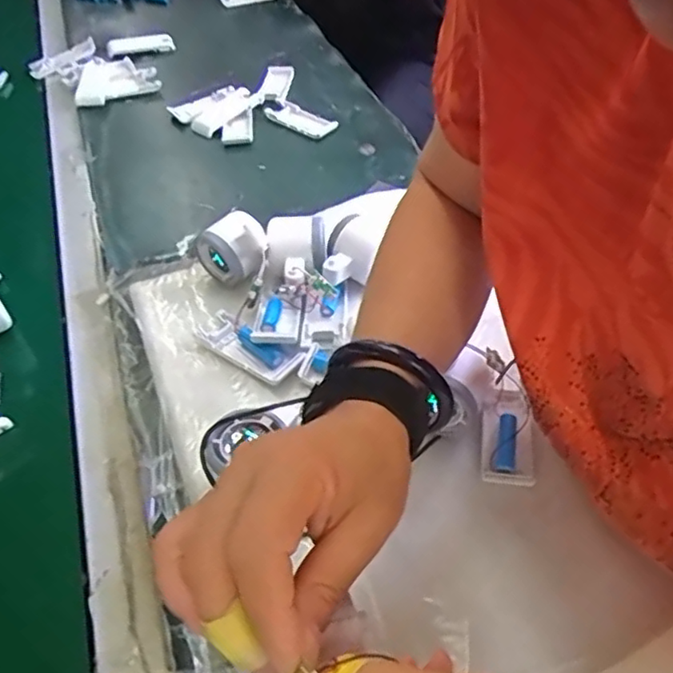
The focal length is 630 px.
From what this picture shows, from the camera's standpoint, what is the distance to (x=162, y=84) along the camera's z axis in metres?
0.960

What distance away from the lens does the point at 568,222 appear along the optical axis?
275 mm

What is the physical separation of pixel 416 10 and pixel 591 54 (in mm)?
1153

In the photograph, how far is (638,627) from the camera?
39.0 cm

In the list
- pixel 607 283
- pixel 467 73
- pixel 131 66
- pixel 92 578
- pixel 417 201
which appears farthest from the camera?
pixel 131 66

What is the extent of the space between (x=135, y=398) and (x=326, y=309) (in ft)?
0.607

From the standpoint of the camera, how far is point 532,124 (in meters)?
0.265

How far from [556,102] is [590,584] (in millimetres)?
320

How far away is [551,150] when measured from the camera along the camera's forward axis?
0.881 feet

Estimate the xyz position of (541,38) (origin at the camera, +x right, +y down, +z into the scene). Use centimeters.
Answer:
(7.9, -11.4, 24.0)

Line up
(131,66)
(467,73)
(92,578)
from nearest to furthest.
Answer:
1. (467,73)
2. (92,578)
3. (131,66)

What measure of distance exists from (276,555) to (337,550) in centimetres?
3.8

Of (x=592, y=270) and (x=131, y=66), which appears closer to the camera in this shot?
(x=592, y=270)

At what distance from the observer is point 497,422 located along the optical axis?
503 mm

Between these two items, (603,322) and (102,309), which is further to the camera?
(102,309)

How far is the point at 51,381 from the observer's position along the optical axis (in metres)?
0.660

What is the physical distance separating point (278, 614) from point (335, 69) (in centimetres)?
92.2

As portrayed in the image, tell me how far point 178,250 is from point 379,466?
503 mm

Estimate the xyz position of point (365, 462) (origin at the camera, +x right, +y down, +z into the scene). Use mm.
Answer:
(12, 50, 253)

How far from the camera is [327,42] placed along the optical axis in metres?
1.044

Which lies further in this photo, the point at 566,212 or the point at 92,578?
the point at 92,578

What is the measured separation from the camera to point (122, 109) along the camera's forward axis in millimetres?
920

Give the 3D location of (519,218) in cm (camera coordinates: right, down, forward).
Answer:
(8.6, -5.5, 28.9)
